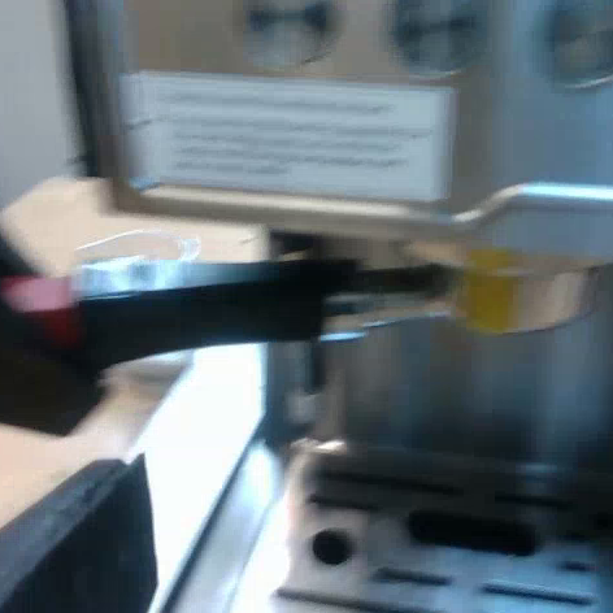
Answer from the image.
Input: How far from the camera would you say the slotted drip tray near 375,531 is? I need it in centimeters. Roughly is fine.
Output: 33 centimeters.
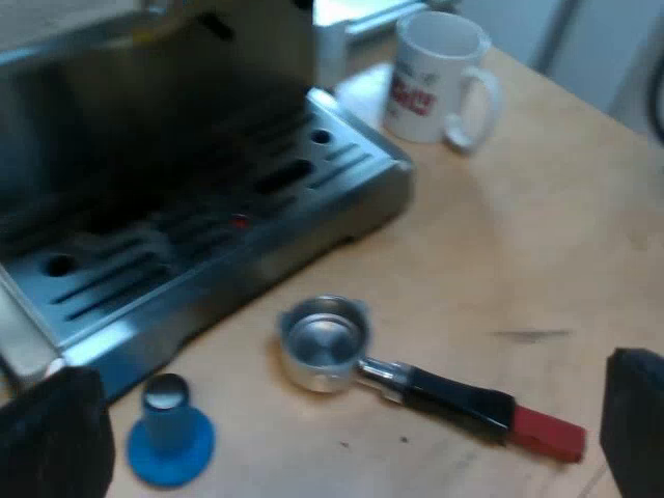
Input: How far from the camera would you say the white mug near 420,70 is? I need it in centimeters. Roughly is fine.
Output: 56 centimeters.
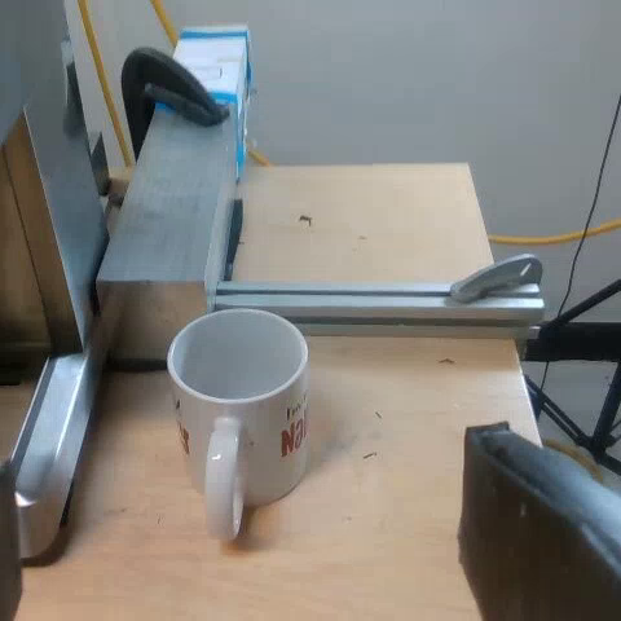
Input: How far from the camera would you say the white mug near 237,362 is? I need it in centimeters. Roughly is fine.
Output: 50 centimeters.
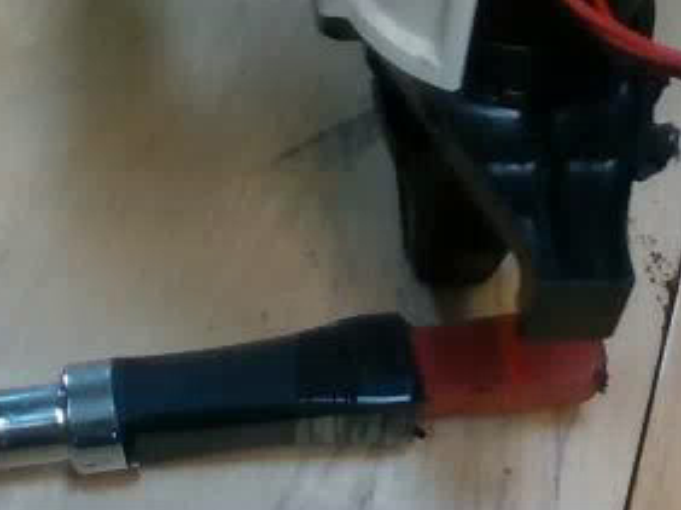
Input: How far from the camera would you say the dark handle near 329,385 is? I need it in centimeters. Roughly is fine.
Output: 34 centimeters.
